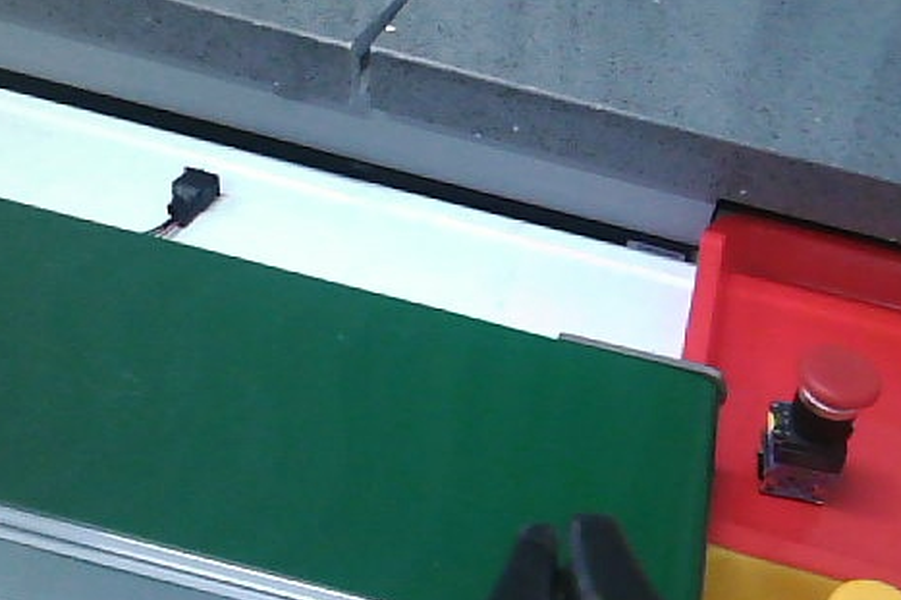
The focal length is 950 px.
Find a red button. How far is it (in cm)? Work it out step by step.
Pixel: (842, 379)
Opposite edges: (801, 380), (880, 380)
Apparent size = 880 - 801 = 79 px
Actual size ≈ 3.7 cm
Distance from the camera = focal length * actual size / apparent size = 950 * 3.7 / 79 = 44.5 cm
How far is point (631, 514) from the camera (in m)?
0.37
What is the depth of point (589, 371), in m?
0.42
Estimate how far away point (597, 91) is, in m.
0.55
